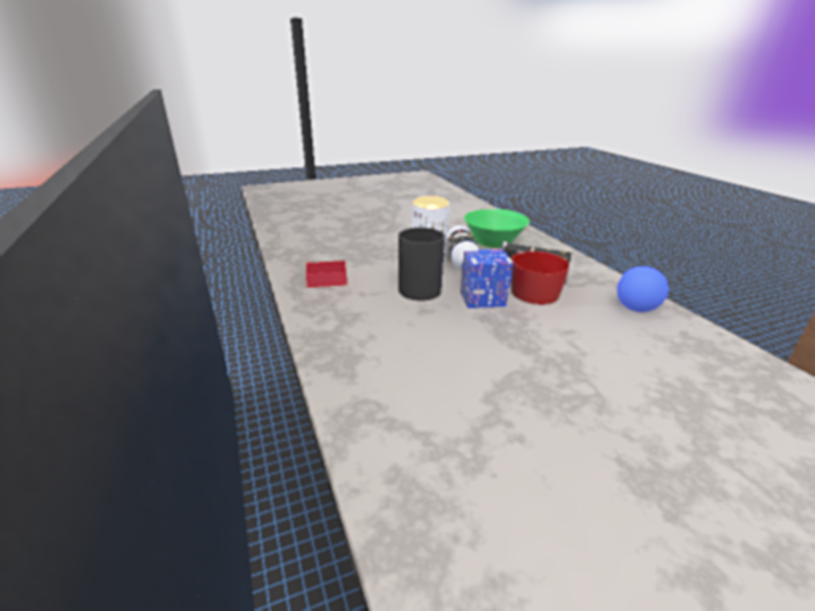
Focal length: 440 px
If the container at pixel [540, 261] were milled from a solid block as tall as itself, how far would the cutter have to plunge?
0.056 m
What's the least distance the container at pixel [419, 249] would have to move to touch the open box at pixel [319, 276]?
0.089 m
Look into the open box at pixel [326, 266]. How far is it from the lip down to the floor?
0.025 m
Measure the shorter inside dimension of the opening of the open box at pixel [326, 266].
0.048 m
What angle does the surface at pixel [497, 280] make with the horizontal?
90°
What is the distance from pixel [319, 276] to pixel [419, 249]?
0.188 m
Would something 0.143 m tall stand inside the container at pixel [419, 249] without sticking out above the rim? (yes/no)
No
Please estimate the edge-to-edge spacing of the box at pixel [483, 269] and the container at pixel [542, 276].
0.017 m
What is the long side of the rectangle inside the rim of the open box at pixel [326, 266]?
0.067 m
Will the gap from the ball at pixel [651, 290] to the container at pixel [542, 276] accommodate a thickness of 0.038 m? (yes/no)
Yes
